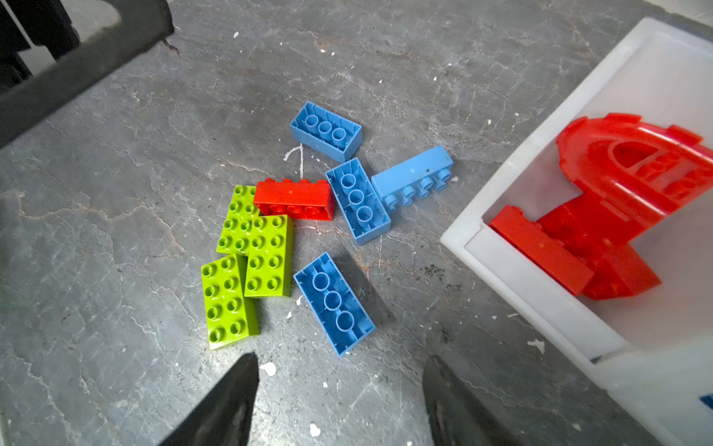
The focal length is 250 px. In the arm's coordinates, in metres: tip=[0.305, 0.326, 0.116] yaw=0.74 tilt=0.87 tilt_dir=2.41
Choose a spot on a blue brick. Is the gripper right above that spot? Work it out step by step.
Blue brick: at (333, 303)
Where the gripper would land: (353, 350)
Error right in the picture: about -0.013 m
Error up in the picture: about 0.030 m
Picture right, in the arm's axes = (cos(yaw), sin(yaw)) = (cos(0.74), sin(0.74)) = (0.738, 0.674)
Picture up, in the arm's axes = (-sin(yaw), cos(yaw)) = (-0.674, 0.738)
Move = error right * picture right + error up * picture up = -0.013 * (0.738, 0.674) + 0.030 * (-0.674, 0.738) = (-0.030, 0.013) m
New position = tip + move = (0.305, 0.326) + (-0.030, 0.013) = (0.275, 0.339) m
Distance to move = sqrt((-0.030)^2 + 0.013^2) = 0.033 m
Lined up (within 0.02 m)? 0.033 >= 0.02, so no
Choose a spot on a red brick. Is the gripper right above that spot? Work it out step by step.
Red brick: at (295, 200)
Where the gripper would land: (353, 350)
Error right in the picture: about -0.044 m
Error up in the picture: about 0.105 m
Picture right, in the arm's axes = (cos(yaw), sin(yaw)) = (cos(0.74), sin(0.74)) = (0.738, 0.674)
Picture up, in the arm's axes = (-sin(yaw), cos(yaw)) = (-0.674, 0.738)
Move = error right * picture right + error up * picture up = -0.044 * (0.738, 0.674) + 0.105 * (-0.674, 0.738) = (-0.103, 0.048) m
New position = tip + move = (0.305, 0.326) + (-0.103, 0.048) = (0.202, 0.374) m
Distance to move = sqrt((-0.103)^2 + 0.048^2) = 0.114 m
Lined up (within 0.02 m)? 0.114 >= 0.02, so no
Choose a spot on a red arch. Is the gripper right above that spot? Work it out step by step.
Red arch: at (632, 170)
Where the gripper would land: (353, 350)
Error right in the picture: about 0.182 m
Error up in the picture: about 0.100 m
Picture right, in the arm's axes = (cos(yaw), sin(yaw)) = (cos(0.74), sin(0.74)) = (0.738, 0.674)
Picture up, in the arm's axes = (-sin(yaw), cos(yaw)) = (-0.674, 0.738)
Move = error right * picture right + error up * picture up = 0.182 * (0.738, 0.674) + 0.100 * (-0.674, 0.738) = (0.067, 0.196) m
New position = tip + move = (0.305, 0.326) + (0.067, 0.196) = (0.372, 0.522) m
Distance to move = sqrt(0.067^2 + 0.196^2) = 0.207 m
Lined up (within 0.02 m)? 0.207 >= 0.02, so no
